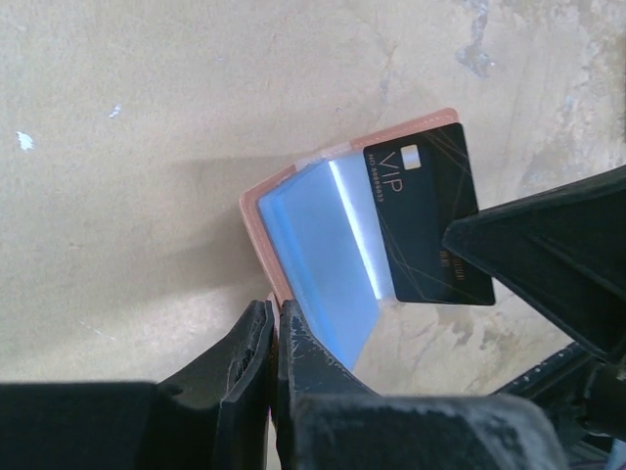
The scene depth at the surface at (x=464, y=315) is 30.3 cm.
From where the picture was taken, the surface at (x=527, y=268) is about 17.3 cm away.
Behind the surface at (x=139, y=326), at a greater camera distance, sits the surface at (x=485, y=60), by 10.2 cm.
Of the two, the surface at (x=350, y=96) and the surface at (x=211, y=194), the farther is the surface at (x=350, y=96).
Measured from the camera, the surface at (x=60, y=82) is 16.9 cm away.
The estimated distance from the surface at (x=527, y=268) to the surface at (x=60, y=82) is 20.6 cm.
